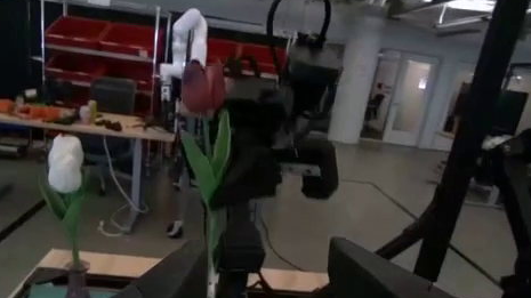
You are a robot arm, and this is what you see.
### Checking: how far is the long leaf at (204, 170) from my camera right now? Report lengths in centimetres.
34.9 centimetres

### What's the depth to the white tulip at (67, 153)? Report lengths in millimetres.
420 millimetres

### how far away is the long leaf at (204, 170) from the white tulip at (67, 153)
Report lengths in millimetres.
180 millimetres

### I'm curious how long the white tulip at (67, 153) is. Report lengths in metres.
0.066 metres

